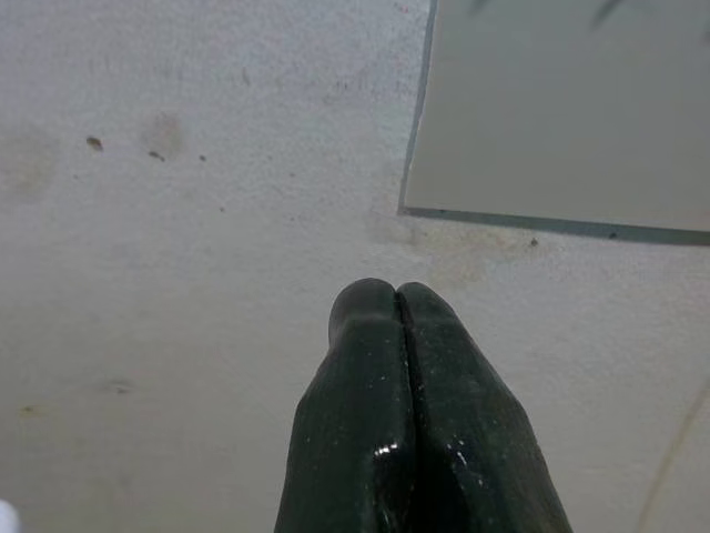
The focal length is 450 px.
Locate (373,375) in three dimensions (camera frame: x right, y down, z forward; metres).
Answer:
(0.002, 0.016, 0.065)

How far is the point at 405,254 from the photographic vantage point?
0.293m

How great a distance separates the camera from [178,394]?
33.5cm

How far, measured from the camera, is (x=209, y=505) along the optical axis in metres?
0.391

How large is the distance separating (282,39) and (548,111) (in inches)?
5.98

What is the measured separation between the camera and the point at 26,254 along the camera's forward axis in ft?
0.918

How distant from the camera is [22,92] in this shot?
0.239 metres

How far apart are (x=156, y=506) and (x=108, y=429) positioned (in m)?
0.095

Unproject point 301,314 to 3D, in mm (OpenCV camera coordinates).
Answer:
(-39, 33, 310)

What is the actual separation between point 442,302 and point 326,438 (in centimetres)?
4.0

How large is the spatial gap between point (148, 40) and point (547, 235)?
0.258 m

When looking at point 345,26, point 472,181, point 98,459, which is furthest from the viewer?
point 98,459

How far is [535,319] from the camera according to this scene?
0.321 m

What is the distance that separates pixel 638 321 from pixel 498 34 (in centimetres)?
22.6

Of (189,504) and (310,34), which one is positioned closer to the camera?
(310,34)

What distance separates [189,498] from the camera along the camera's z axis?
1.265 feet

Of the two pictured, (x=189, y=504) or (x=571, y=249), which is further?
(x=189, y=504)

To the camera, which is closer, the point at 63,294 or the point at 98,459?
the point at 63,294

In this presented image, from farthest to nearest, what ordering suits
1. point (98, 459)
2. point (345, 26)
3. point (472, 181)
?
point (98, 459) → point (472, 181) → point (345, 26)

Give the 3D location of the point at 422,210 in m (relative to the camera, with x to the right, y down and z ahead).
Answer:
(0.040, -0.035, 0.280)

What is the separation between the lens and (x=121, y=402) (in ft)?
1.102

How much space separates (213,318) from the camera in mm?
308

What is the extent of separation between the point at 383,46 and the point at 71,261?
230 mm
